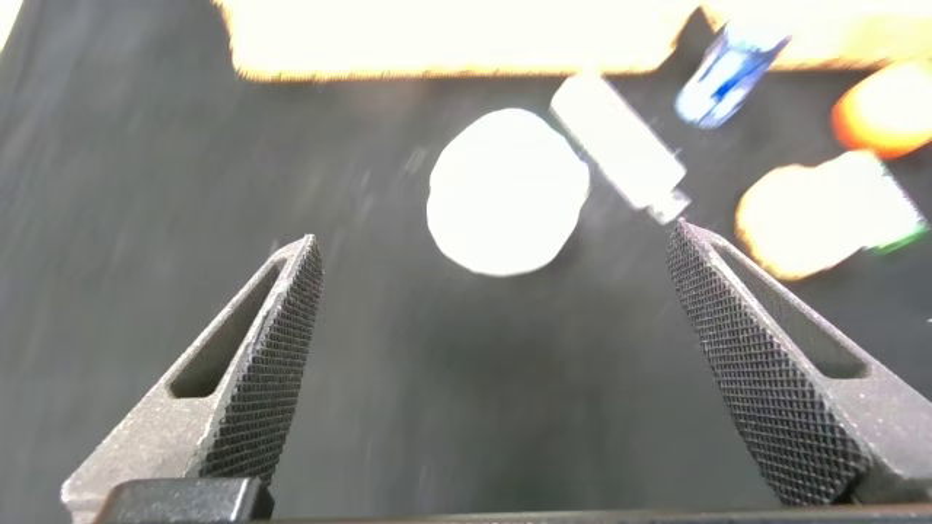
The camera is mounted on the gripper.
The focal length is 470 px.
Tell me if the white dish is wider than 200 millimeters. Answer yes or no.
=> no
